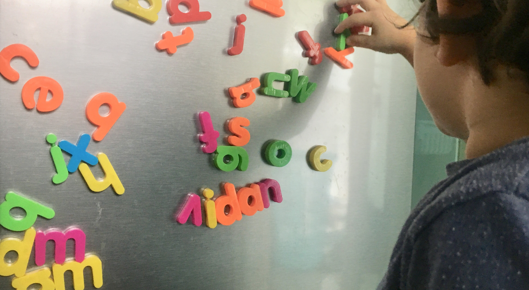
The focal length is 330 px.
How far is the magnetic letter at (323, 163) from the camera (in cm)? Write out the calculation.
Edge pixels: (320, 145), (320, 171)
Physical size ≈ 4.4 cm
Size in pixels = 171 - 145 = 26 px
Distance = focal length · physical size / size in pixels = 330 · 4.4 / 26 = 55.8 cm
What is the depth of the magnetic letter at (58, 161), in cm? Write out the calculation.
Edge pixels: (53, 133), (60, 182)
Physical size ≈ 5.7 cm
Size in pixels = √((60 - 53)² + (182 - 133)²) = 49 px
Distance = focal length · physical size / size in pixels = 330 · 5.7 / 49 = 38.4 cm
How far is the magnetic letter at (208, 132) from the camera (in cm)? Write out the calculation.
Edge pixels: (207, 111), (207, 152)
Physical size ≈ 5.6 cm
Size in pixels = 152 - 111 = 41 px
Distance = focal length · physical size / size in pixels = 330 · 5.6 / 41 = 45.1 cm
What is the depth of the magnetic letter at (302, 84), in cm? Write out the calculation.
Edge pixels: (287, 71), (312, 92)
Physical size ≈ 5.2 cm
Size in pixels = √((312 - 287)² + (92 - 71)²) = 33 px
Distance = focal length · physical size / size in pixels = 330 · 5.2 / 33 = 52.0 cm
